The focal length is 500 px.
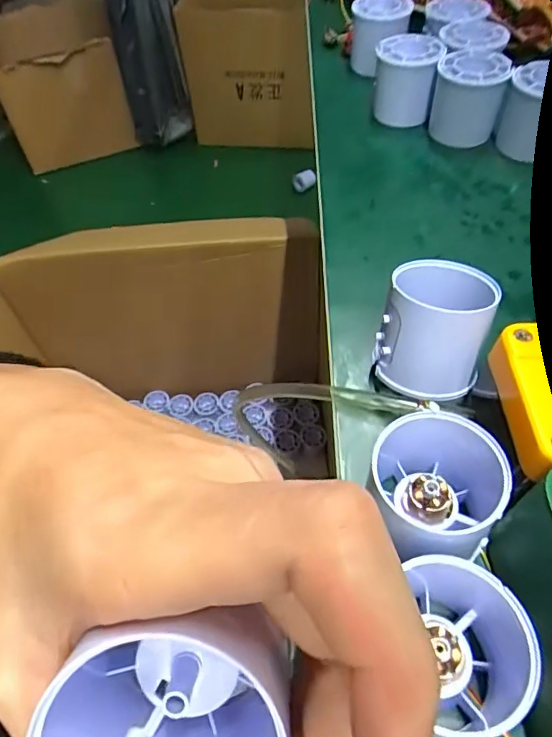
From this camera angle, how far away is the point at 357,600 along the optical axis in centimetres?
7.5

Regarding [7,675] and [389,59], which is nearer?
[7,675]

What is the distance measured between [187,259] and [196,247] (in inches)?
1.12

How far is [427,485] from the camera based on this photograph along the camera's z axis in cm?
20.2

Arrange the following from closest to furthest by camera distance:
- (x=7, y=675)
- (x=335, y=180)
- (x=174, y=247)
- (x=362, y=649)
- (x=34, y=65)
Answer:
(x=362, y=649) → (x=7, y=675) → (x=335, y=180) → (x=174, y=247) → (x=34, y=65)

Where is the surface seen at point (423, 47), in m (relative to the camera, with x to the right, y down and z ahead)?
(0.121, -0.262, 0.407)

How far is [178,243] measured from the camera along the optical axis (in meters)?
0.821

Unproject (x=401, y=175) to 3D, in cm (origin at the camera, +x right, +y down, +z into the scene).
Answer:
(10.0, -15.3, 39.6)

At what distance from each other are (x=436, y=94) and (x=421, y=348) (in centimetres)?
27.2

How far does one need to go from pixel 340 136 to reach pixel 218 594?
42.5cm

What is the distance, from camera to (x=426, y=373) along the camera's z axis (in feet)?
0.819

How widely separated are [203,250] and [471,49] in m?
0.510

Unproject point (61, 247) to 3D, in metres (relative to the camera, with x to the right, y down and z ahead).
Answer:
(-0.372, -0.210, 0.863)

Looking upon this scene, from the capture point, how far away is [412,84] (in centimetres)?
40.9

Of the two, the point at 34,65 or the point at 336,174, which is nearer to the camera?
the point at 336,174

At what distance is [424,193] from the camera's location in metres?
0.378

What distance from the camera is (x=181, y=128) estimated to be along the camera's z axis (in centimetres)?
184.1

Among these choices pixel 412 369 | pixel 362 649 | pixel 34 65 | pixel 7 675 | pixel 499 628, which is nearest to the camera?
pixel 362 649

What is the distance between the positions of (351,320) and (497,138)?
231 millimetres

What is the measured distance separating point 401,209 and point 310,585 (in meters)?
0.341

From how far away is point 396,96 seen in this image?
0.421 metres

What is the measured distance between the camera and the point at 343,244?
1.145 ft
